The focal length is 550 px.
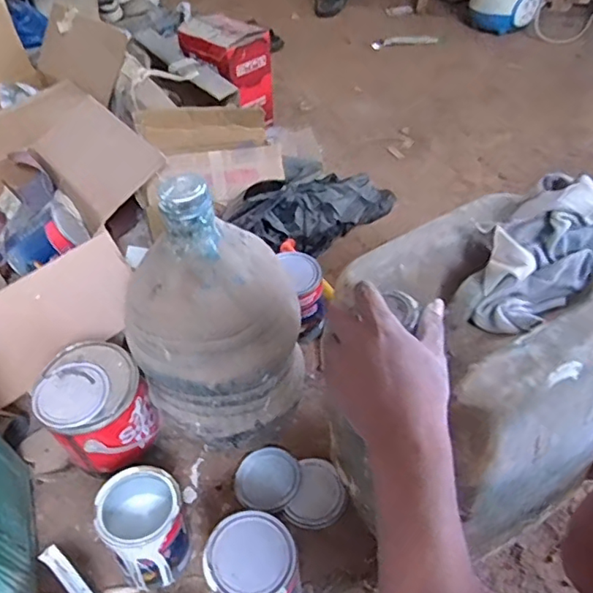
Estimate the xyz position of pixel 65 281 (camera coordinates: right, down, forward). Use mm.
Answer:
(-398, -26, 918)

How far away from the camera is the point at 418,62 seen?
1770 millimetres

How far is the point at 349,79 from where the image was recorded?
6.145 feet

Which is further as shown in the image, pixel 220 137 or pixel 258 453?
pixel 220 137

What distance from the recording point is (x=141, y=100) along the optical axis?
1.21m

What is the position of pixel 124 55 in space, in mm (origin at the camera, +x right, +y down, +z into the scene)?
(-399, -557, 1261)

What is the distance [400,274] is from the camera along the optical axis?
0.53m

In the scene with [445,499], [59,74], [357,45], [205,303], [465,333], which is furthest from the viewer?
[357,45]

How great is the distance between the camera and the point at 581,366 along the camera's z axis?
445mm

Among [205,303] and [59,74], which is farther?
[59,74]

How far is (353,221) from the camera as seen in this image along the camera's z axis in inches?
42.51

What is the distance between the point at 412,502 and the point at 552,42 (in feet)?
6.07

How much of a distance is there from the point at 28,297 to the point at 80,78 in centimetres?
71.9

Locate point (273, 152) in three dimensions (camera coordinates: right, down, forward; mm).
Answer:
(-46, -285, 1090)

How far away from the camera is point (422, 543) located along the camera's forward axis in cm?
33.0

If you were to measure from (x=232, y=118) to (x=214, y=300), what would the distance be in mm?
646

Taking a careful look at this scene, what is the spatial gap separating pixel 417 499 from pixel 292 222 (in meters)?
0.79

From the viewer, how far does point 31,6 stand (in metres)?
1.63

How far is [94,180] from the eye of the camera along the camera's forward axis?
1013 mm

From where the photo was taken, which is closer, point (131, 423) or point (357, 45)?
point (131, 423)

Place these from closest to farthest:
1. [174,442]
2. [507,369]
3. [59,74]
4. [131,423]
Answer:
1. [507,369]
2. [131,423]
3. [174,442]
4. [59,74]

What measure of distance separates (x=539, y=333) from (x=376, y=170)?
0.96 m

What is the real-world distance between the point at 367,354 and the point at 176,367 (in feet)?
1.10
